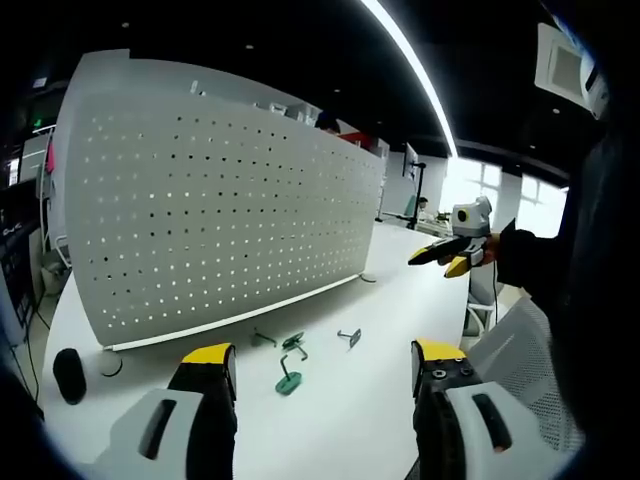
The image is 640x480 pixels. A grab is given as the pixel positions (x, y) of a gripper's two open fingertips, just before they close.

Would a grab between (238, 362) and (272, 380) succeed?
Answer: No

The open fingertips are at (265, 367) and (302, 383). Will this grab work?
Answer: Yes

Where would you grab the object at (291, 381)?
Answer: [[274, 386], [300, 363]]

